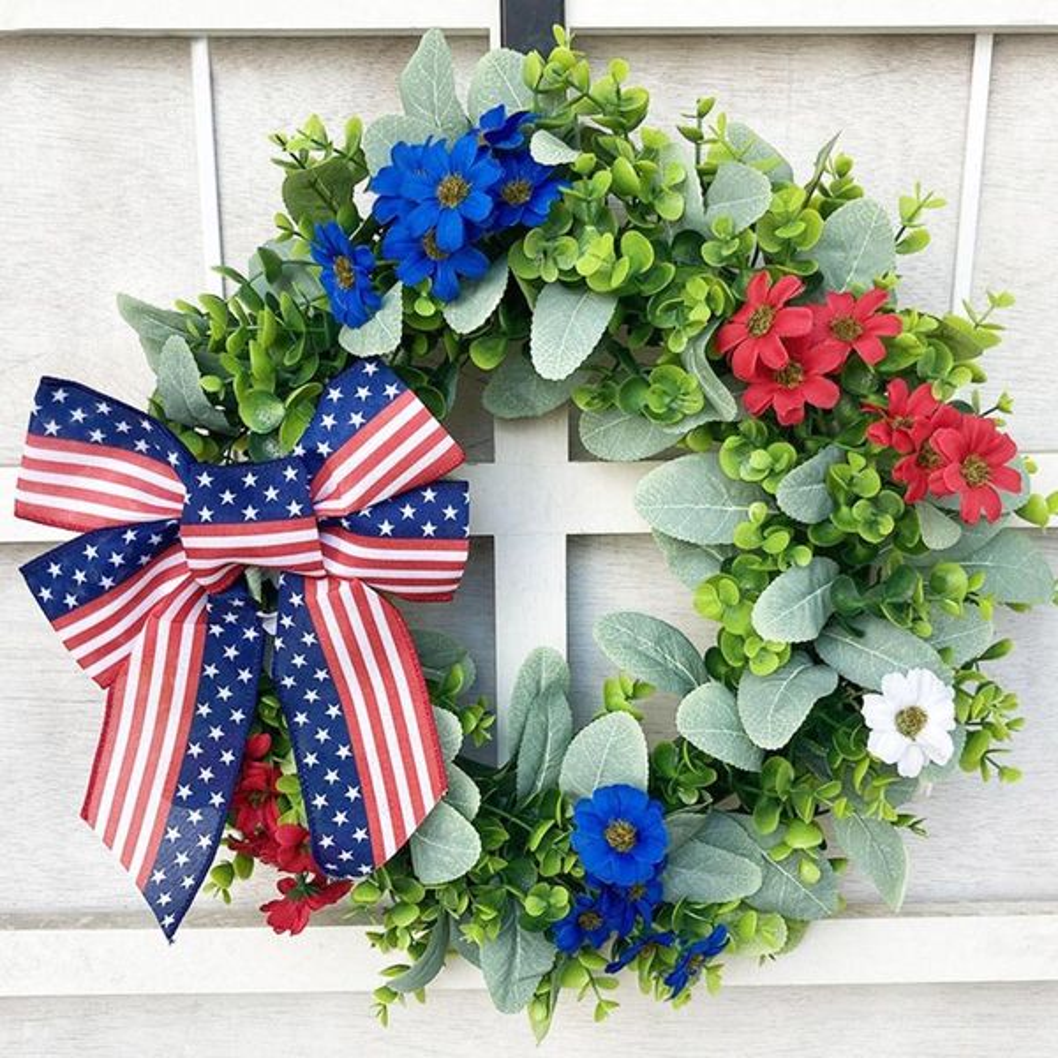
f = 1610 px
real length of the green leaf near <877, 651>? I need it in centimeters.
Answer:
6.1
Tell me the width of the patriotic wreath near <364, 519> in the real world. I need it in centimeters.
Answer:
43.4
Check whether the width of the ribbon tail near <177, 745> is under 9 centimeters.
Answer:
Yes.
